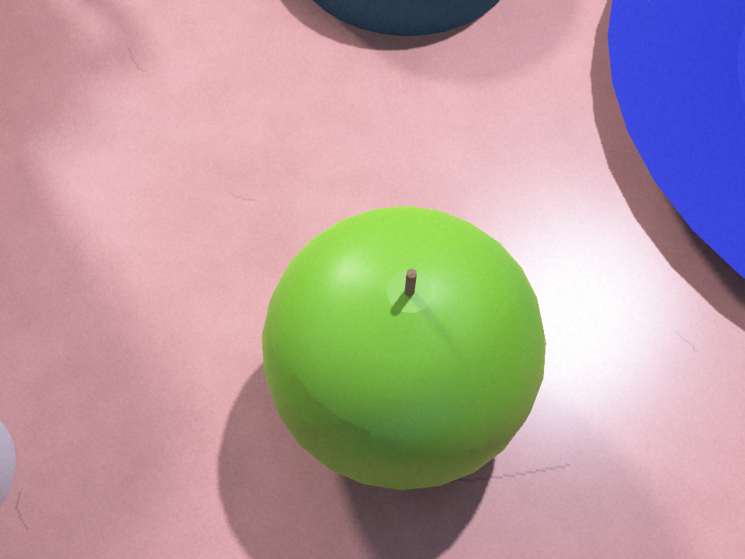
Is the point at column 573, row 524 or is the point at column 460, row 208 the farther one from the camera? the point at column 460, row 208
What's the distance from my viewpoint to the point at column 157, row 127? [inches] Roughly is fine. about 13 inches
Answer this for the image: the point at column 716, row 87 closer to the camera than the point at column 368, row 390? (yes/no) no
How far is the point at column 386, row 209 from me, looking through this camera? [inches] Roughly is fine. about 10 inches
